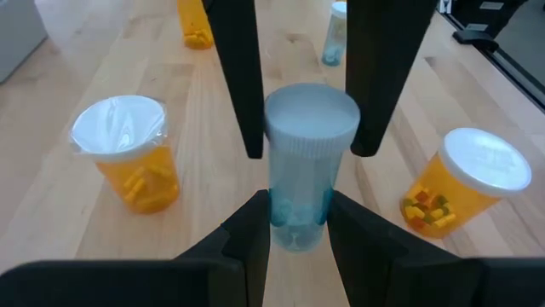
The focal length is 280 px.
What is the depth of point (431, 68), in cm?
33.2
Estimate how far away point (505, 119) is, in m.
0.28
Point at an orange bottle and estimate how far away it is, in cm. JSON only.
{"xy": [136, 153], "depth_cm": 13.5}
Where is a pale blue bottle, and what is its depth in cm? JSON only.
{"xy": [300, 166], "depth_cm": 7.4}
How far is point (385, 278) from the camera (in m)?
0.06
